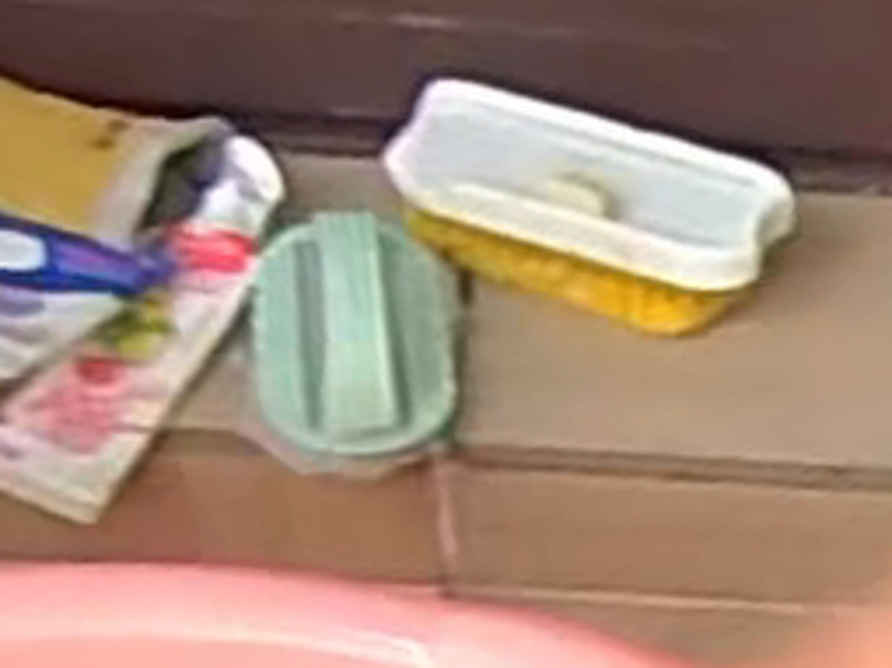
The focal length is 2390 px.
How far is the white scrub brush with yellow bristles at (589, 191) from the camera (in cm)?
79.4
